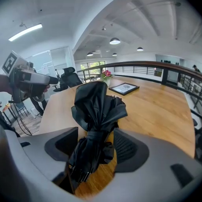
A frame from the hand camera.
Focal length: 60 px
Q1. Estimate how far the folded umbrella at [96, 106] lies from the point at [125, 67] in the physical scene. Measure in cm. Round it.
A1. 703

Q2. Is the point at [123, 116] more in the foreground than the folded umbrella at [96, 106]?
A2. yes

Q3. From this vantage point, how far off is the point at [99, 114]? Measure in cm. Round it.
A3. 13

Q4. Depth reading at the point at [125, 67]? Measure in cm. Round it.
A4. 564

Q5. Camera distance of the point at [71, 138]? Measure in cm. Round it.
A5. 7

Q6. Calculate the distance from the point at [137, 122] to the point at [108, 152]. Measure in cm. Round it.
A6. 14

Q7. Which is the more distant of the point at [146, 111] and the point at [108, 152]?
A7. point at [146, 111]

